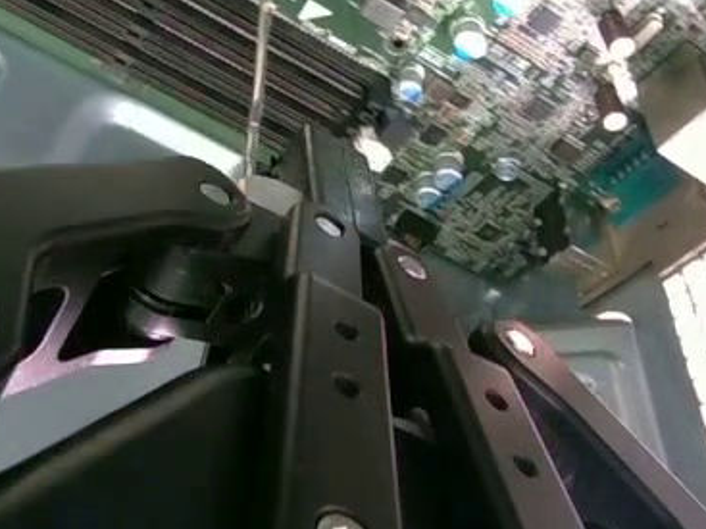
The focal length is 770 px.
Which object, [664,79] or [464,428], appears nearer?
[464,428]

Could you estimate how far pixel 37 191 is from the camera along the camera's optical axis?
89mm

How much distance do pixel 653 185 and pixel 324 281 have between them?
15.0cm

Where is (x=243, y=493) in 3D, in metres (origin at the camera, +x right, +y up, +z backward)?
(-0.011, -0.022, -0.073)

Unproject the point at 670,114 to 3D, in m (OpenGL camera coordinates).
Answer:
(0.076, 0.037, -0.191)

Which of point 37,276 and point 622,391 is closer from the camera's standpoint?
point 37,276

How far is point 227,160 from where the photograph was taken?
23.1 centimetres

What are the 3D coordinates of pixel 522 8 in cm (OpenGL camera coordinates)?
(4.2, 6.4, -19.3)

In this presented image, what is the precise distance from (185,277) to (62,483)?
4.6 cm

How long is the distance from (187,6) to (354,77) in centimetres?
4.9

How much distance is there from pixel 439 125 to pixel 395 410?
5.20 inches

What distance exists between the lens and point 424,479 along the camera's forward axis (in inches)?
3.49

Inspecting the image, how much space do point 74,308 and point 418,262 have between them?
0.06m

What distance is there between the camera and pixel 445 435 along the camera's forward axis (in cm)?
9.3

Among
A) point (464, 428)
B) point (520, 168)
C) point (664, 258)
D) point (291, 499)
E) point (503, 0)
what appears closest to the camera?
point (291, 499)

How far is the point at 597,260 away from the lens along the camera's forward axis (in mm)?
222

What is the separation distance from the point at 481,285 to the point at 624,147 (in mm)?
68

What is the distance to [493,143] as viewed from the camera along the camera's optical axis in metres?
0.23

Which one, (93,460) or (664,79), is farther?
(664,79)

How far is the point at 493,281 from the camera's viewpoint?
0.877ft

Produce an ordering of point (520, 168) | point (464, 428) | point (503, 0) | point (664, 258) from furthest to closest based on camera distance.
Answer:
point (520, 168), point (664, 258), point (503, 0), point (464, 428)

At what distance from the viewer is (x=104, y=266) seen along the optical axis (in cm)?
9.6

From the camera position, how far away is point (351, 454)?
7.5cm
